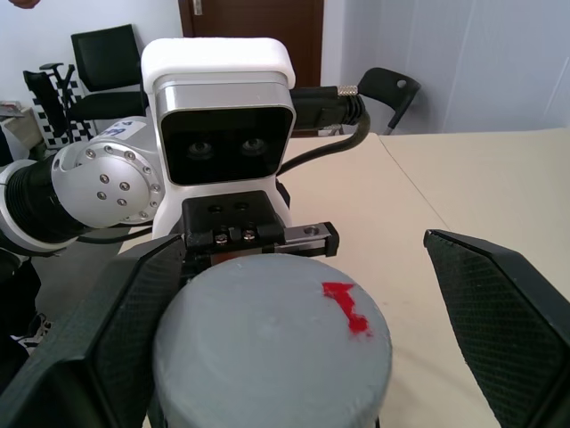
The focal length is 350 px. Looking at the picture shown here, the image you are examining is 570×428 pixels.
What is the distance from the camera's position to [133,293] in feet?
0.21

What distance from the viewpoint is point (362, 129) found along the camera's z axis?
5.75 inches

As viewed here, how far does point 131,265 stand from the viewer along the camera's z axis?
7.0 centimetres

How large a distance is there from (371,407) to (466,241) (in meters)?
0.04

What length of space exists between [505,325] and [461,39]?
3.522 ft

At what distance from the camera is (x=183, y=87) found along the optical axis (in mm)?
103

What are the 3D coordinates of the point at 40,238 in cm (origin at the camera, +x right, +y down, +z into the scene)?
(-16.4, 1.7, 23.8)

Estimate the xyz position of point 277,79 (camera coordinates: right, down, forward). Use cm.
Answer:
(-0.1, -4.3, 11.2)

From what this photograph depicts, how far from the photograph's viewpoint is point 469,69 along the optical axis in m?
0.90

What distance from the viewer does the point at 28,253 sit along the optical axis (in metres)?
0.25

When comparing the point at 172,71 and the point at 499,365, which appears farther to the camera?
the point at 172,71

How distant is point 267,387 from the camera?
0.06m

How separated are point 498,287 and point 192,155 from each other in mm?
98

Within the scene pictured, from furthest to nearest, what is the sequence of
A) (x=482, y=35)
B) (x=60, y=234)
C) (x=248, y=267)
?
(x=482, y=35), (x=60, y=234), (x=248, y=267)

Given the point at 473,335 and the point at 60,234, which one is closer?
the point at 473,335

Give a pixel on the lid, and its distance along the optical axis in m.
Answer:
[272,343], 0.068 m

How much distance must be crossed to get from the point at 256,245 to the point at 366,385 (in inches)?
2.85

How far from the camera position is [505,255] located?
2.90 inches
